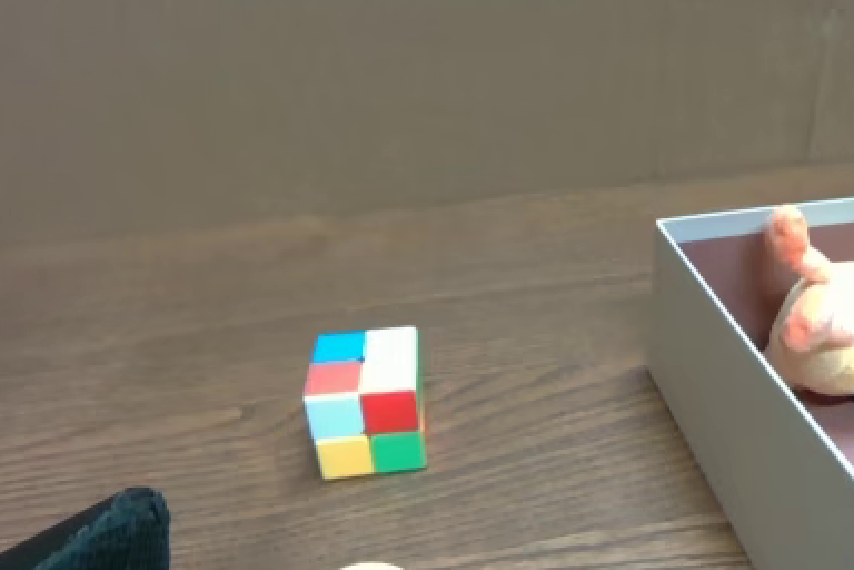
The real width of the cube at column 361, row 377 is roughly 5.0 centimetres.
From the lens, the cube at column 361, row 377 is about 32.4 centimetres away.
